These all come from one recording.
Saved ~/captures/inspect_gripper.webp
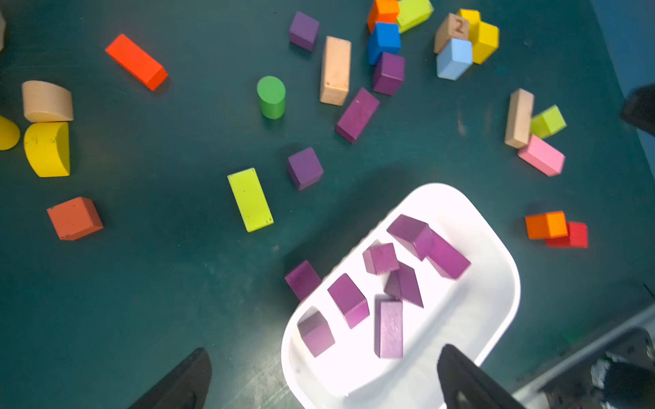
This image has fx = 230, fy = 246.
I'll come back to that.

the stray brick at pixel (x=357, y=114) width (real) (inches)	1.2
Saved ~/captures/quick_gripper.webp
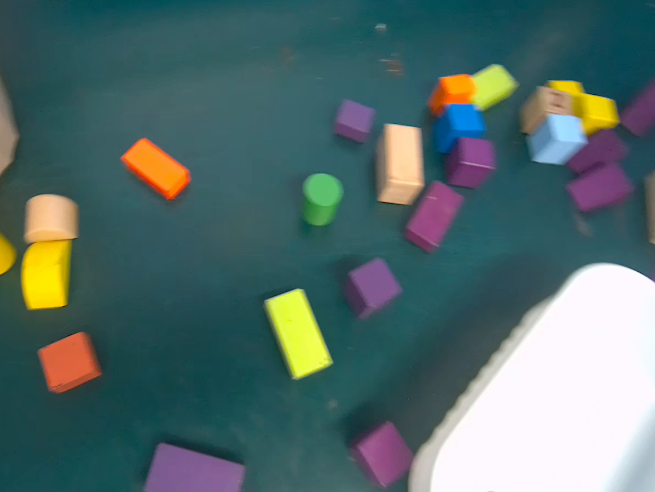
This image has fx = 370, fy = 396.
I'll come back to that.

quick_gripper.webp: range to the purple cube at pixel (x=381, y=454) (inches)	9.6
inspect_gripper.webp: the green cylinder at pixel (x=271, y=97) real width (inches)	1.1
